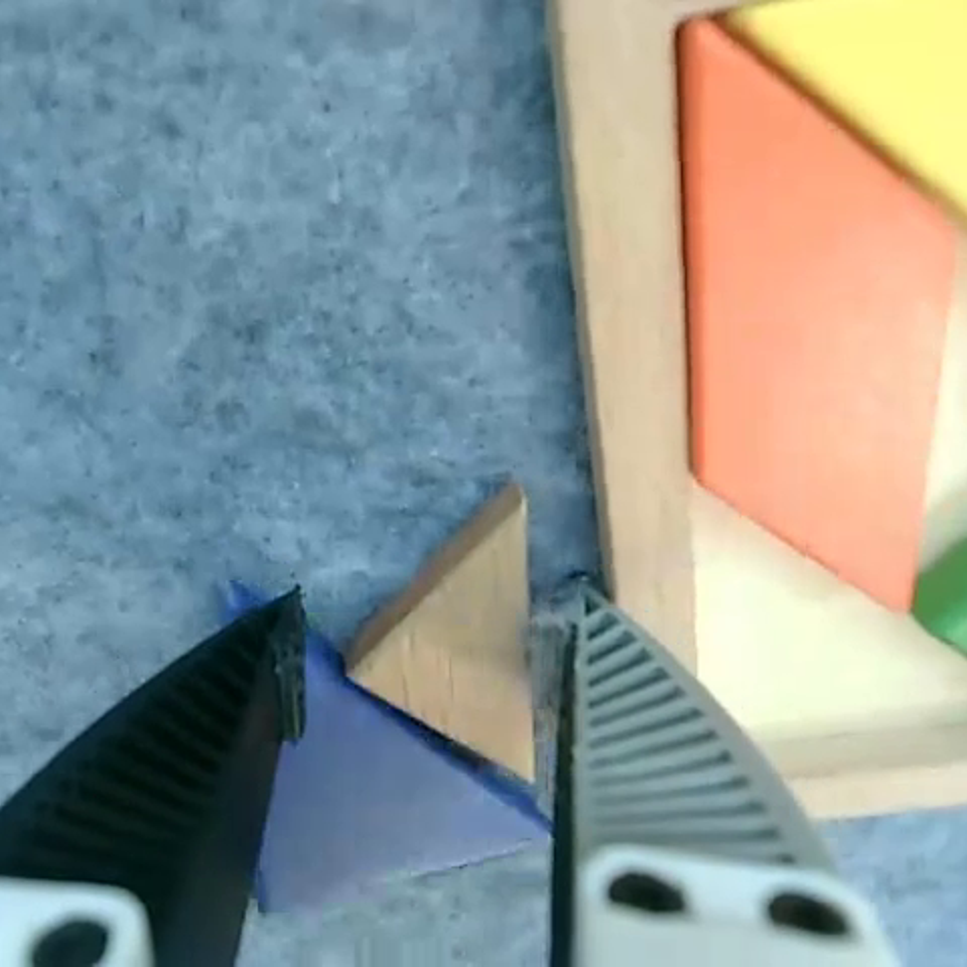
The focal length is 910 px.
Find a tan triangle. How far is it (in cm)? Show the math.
Position in the image: (460, 645)
Edge pixels: (352, 635), (526, 630)
Apparent size = √((526 − 352)² + (635 − 630)²) = 174 px
Physical size ≈ 2.2 cm
Depth = focal length × physical size ÷ apparent size = 910 × 2.2 ÷ 174 = 11.5 cm
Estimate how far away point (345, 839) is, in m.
0.13
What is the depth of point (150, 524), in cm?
11.0
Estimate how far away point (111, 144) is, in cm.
8.7
